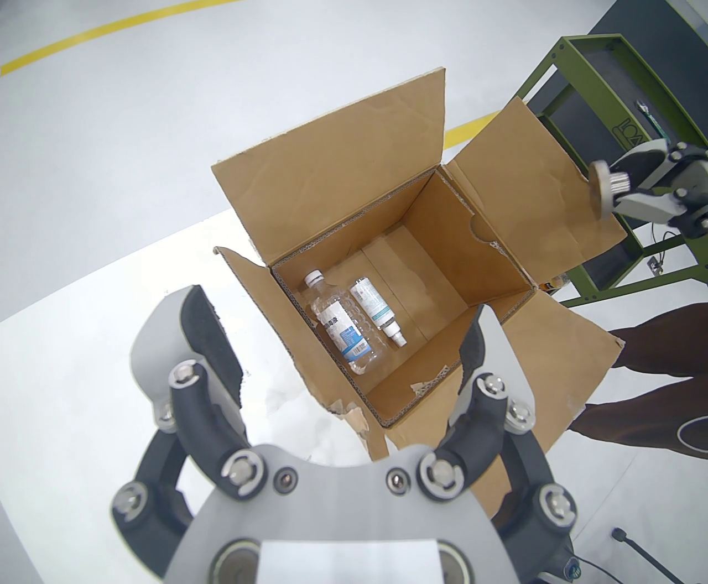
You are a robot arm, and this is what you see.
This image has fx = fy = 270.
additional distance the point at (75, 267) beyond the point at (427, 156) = 0.567 m
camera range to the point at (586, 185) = 0.309 m
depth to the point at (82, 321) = 0.398 m
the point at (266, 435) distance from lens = 0.411 m
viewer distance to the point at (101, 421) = 0.373 m
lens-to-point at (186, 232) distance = 0.461 m
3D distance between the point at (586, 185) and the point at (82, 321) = 0.746 m
